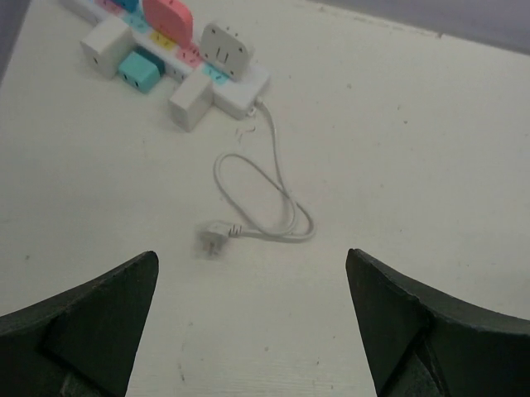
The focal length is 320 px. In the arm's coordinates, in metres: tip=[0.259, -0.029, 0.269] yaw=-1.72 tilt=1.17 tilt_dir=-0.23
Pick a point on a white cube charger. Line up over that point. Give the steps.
White cube charger: at (109, 43)
Spot straight below the gripper: (218, 286)
Error right in the image ~ -0.149 m
Error up in the image ~ 0.280 m
Image right, in the arm's axes = (cos(yaw), sin(yaw)) = (cos(-1.72), sin(-1.72)) = (-0.149, -0.989)
Image up, in the arm's axes = (-sin(yaw), cos(yaw)) = (0.989, -0.149)
Move = error right * image right + error up * image up = -0.149 * (-0.149, -0.989) + 0.280 * (0.989, -0.149) = (0.299, 0.106) m
Target = tip + move = (0.259, -0.029) + (0.299, 0.106) = (0.558, 0.077) m
Distance to move = sqrt(0.299**2 + 0.106**2) = 0.317 m
Lined up before moving (within 0.02 m)? 0.317 >= 0.02, so no
